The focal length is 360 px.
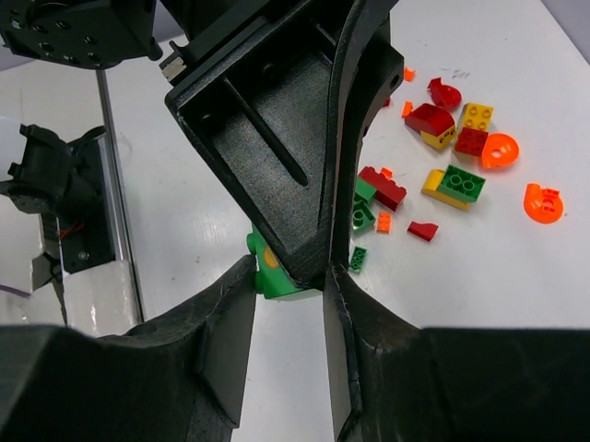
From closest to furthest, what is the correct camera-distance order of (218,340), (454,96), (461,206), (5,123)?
(218,340), (5,123), (461,206), (454,96)

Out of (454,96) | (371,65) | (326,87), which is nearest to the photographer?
(326,87)

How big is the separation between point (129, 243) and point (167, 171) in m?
0.116

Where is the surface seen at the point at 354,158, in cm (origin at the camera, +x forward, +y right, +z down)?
(16.4, 2.4, -2.7)

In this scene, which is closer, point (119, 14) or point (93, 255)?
point (119, 14)

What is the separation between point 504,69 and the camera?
1.728ft

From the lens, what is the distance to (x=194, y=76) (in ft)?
0.440

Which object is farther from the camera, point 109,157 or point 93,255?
point 109,157

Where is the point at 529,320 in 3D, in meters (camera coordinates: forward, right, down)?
(0.419, 0.266, 0.119)

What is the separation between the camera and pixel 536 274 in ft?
1.424

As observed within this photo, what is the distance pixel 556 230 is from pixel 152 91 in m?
0.616

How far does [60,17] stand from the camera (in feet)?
0.608

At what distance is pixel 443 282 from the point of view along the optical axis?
0.442 meters

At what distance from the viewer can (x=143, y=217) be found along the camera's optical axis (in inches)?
20.14

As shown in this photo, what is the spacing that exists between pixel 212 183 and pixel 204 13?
0.367m

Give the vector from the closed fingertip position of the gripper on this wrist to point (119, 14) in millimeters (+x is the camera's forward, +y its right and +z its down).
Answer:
(35, -89, -124)

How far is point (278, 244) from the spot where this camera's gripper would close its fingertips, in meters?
0.021

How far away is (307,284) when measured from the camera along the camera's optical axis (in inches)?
5.04

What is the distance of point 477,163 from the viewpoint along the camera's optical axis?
1.592 ft

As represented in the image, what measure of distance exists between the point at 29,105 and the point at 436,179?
0.649 m

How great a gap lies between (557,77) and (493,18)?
0.136m

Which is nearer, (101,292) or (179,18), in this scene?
(179,18)

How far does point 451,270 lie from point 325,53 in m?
0.376

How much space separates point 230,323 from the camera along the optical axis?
80mm

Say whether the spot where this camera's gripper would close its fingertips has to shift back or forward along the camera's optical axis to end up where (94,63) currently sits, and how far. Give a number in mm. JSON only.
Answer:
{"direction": "forward", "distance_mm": 67}

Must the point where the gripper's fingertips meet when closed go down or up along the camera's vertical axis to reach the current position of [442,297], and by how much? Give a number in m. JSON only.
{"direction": "down", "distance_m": 0.077}

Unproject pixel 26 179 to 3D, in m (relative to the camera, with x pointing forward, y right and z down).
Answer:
(0.383, -0.296, -0.043)
